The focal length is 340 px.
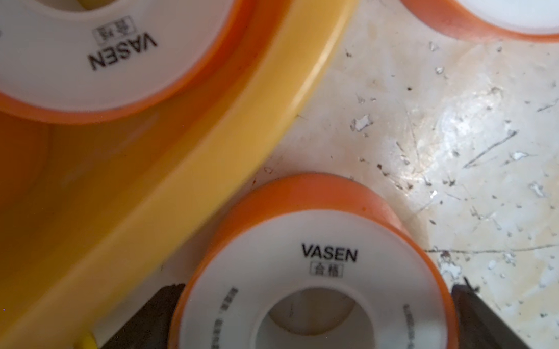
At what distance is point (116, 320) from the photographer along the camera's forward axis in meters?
0.119

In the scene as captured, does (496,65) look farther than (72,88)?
Yes

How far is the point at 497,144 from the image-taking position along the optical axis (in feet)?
0.325

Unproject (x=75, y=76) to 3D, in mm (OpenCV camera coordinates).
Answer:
(-40, -19, 69)

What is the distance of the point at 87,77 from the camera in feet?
0.226

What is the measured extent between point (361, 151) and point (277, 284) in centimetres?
4.2

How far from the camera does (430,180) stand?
10.2 cm

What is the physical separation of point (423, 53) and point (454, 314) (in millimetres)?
64

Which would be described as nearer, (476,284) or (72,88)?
(72,88)

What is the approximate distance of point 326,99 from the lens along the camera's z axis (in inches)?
3.77

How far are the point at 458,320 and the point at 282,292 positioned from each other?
1.79 inches

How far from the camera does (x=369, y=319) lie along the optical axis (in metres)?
0.093

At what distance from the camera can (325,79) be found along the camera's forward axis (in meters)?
0.094

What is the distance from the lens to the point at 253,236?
0.083 metres

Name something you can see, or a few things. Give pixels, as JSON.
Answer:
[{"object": "storage box", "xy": [295, 32]}]

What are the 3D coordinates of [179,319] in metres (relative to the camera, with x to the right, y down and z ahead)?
(-0.023, 0.031, 0.090)

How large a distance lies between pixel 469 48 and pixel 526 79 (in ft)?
0.067

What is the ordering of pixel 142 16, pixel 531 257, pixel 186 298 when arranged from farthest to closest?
pixel 531 257, pixel 186 298, pixel 142 16
